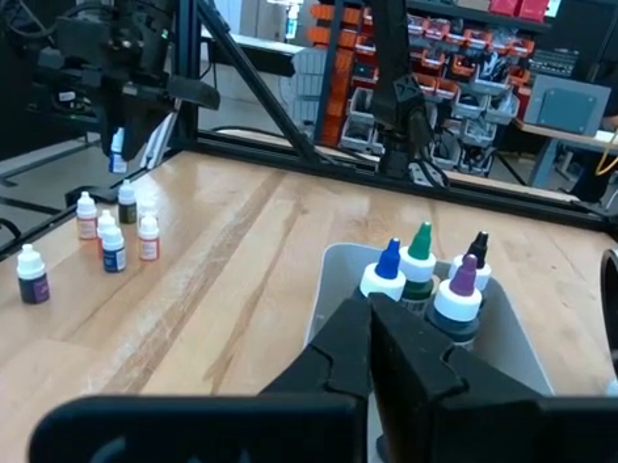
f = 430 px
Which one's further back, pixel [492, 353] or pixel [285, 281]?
pixel [285, 281]
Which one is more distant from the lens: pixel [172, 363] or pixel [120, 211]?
pixel [120, 211]
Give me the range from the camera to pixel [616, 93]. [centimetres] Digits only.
229.2
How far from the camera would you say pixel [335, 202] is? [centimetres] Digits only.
62.3
